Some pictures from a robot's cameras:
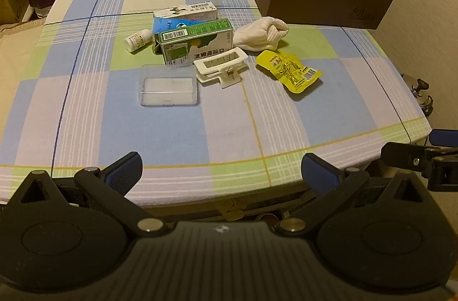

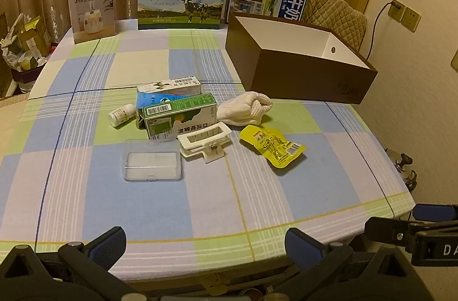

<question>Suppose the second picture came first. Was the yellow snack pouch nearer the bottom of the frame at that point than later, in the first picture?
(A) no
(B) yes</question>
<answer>(B)</answer>
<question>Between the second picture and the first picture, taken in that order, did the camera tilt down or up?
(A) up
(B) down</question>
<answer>(B)</answer>
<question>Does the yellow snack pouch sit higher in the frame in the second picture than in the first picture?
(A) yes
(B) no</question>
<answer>(B)</answer>
